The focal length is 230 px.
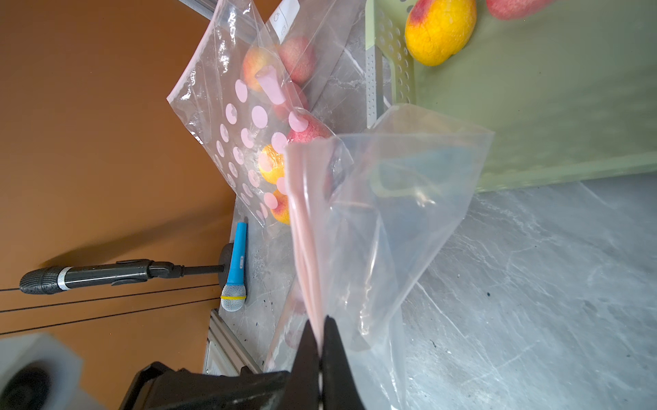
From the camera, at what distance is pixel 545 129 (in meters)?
0.189

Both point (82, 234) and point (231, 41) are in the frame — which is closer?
point (231, 41)

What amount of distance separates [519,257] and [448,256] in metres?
0.055

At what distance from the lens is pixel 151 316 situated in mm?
551

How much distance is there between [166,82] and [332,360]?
649 mm

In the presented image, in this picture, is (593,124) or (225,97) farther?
(225,97)

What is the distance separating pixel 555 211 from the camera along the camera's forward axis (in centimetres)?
18.2

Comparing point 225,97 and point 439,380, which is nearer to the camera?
point 439,380

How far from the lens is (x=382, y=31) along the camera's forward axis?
0.239 metres

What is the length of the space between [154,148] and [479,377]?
65.7cm

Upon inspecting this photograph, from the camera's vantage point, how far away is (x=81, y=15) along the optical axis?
0.428 meters

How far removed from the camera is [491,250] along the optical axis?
20.9cm

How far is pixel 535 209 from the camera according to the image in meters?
0.191

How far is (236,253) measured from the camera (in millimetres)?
516

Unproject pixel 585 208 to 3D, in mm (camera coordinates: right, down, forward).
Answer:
(197, 6, 171)

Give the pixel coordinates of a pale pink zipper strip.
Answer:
(305, 248)

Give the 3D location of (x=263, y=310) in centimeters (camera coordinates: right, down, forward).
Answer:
(-11.5, 20.4, 45.9)

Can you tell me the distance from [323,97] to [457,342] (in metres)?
0.369
